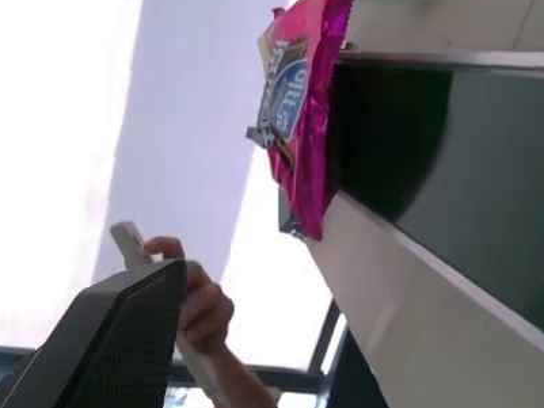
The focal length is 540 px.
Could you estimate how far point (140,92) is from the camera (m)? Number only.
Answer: 0.895
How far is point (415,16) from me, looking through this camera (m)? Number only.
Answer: 0.450
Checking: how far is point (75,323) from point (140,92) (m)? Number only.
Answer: 0.865
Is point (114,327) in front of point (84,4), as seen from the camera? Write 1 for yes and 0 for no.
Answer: 1
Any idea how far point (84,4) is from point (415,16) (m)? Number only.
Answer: 0.574
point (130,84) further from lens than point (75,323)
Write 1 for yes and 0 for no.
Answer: 1
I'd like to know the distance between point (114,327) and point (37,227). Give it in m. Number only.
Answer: 0.972
